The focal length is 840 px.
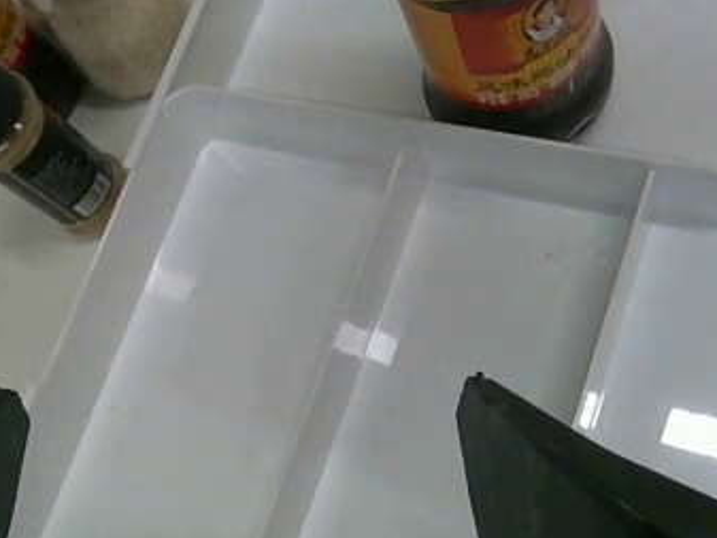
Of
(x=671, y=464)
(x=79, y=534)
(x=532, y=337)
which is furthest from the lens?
(x=79, y=534)

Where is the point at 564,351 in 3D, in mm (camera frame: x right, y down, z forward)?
(69, 28, 290)

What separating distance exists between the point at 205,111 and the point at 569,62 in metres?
0.147

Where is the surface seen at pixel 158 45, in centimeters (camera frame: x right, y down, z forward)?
(-8.9, -9.9, 36.8)

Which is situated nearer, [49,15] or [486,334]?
[486,334]

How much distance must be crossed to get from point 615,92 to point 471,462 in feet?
0.704

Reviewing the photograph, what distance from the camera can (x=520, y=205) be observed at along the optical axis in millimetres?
313

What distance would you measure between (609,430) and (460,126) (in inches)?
4.38

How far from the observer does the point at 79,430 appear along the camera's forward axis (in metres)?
0.329

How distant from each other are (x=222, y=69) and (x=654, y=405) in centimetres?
22.1

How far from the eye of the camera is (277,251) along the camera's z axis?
33.5 cm

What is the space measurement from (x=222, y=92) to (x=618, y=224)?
0.154 metres

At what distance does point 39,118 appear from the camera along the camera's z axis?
1.019ft

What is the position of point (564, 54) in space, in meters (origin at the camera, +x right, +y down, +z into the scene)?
(0.062, -0.065, 0.264)

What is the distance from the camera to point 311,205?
1.108 ft

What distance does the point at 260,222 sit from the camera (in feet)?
1.123

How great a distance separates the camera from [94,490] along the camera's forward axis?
1.055 feet

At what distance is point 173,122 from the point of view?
33.8 centimetres

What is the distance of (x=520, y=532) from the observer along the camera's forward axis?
4.52 inches

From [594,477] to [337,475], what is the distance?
206 millimetres

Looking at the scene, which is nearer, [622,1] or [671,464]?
[671,464]

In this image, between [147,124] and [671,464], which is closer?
[671,464]

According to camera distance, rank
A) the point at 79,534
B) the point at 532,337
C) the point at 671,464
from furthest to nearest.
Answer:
the point at 79,534, the point at 532,337, the point at 671,464
